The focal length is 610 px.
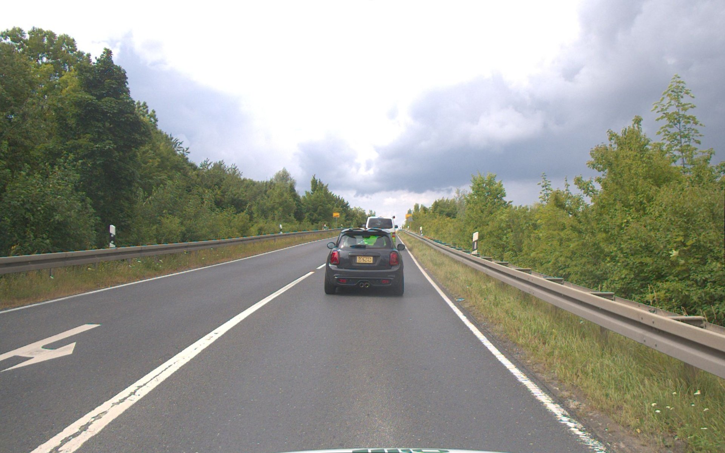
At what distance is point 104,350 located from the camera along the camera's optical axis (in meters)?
7.22

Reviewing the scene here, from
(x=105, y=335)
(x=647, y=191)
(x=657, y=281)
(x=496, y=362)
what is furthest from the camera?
(x=647, y=191)

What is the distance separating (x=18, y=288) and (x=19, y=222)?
4.29 metres

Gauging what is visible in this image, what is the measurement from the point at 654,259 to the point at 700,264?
1253mm

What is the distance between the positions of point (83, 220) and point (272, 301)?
884 cm

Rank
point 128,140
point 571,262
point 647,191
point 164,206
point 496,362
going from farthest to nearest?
1. point 164,206
2. point 128,140
3. point 571,262
4. point 647,191
5. point 496,362

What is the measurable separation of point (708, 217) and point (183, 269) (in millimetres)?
15318

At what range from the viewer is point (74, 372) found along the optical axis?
6166 millimetres

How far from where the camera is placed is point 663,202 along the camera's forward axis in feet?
29.9

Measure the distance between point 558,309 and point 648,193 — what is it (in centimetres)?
305

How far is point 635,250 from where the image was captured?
34.0ft

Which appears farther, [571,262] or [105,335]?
[571,262]

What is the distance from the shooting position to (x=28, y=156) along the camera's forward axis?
79.8ft

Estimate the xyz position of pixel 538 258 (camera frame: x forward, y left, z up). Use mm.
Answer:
(16341, -4563, -898)

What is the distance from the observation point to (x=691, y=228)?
8.79 m

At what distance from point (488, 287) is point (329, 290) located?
3347mm

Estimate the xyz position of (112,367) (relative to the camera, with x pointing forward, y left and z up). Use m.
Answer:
(6.41, 2.69, -1.44)

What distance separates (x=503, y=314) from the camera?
32.0ft

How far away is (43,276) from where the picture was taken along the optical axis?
13.5m

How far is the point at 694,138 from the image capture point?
1202 cm

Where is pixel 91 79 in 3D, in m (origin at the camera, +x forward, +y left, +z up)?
(20.32, 9.22, 4.56)

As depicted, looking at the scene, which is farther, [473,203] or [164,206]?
[473,203]

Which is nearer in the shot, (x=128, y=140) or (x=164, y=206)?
(x=128, y=140)
